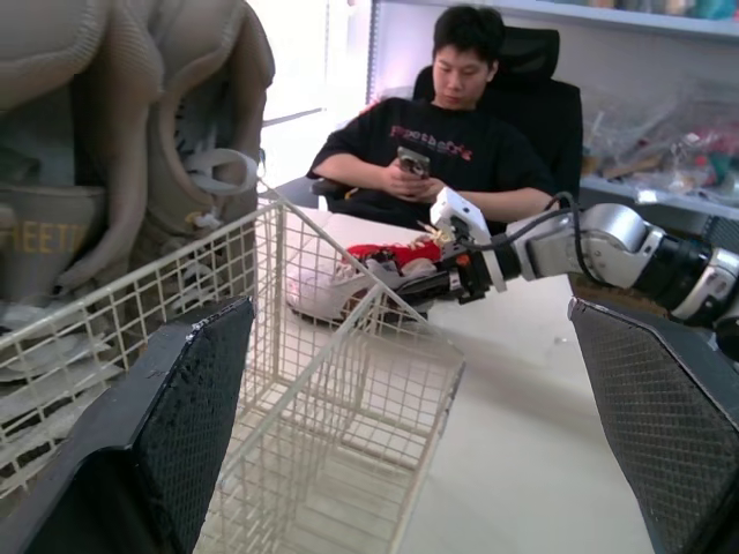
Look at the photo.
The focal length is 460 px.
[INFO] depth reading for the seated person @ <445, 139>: 48 inches
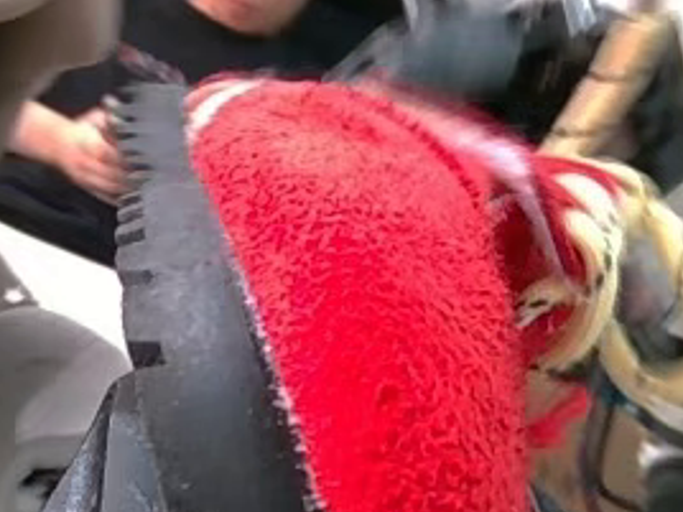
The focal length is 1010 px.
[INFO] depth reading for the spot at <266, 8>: 51 inches
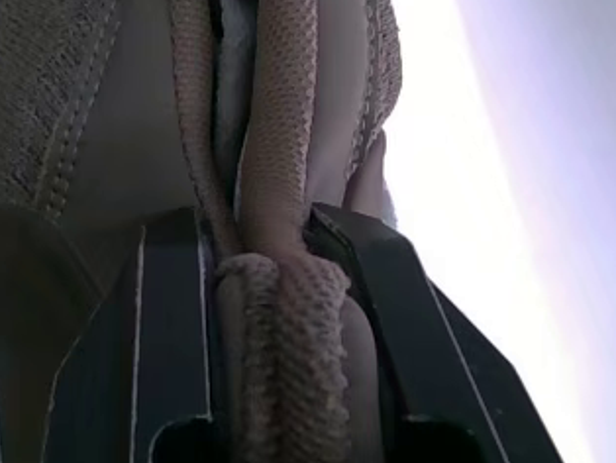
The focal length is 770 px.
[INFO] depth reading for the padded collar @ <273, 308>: 3 inches
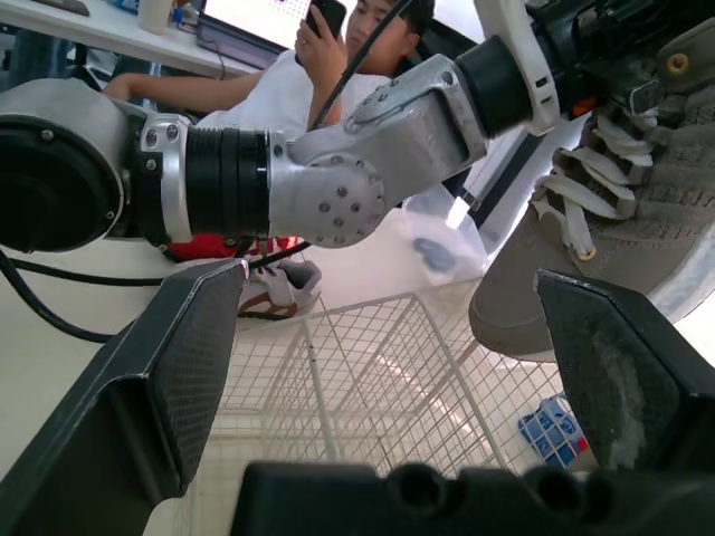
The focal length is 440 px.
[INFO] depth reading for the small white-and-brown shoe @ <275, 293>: 17 inches
